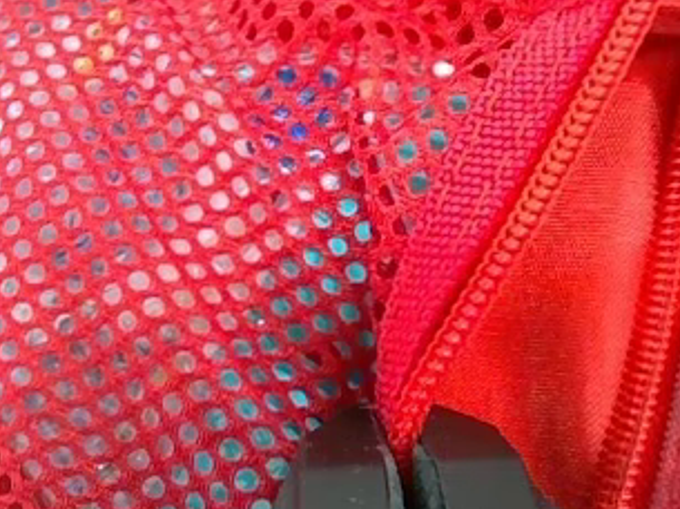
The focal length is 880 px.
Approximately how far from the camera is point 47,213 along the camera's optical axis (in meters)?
0.112

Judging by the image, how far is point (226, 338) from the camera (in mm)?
101

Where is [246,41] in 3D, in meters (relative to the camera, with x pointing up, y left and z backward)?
(0.028, 0.012, -0.118)

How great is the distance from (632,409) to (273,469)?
1.56 inches

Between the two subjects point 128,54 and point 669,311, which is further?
point 128,54

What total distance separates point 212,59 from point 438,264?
46mm

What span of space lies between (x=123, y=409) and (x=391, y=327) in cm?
3.3

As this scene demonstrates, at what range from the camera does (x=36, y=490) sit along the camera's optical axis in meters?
0.099

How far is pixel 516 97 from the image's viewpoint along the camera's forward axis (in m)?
0.096

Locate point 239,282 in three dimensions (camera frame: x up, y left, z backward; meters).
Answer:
(-0.003, 0.012, -0.103)

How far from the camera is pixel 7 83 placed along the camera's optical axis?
12.4cm

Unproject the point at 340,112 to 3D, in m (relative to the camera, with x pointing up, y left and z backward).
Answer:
(0.017, 0.000, -0.108)

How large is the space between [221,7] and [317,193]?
3.4 cm

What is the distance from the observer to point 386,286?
0.325ft

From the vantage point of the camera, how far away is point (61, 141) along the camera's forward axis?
0.382 ft

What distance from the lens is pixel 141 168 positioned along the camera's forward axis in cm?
11.2

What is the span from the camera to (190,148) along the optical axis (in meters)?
0.112

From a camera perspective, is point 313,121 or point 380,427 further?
point 313,121

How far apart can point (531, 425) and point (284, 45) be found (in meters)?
0.057

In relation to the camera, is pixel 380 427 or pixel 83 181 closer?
pixel 380 427
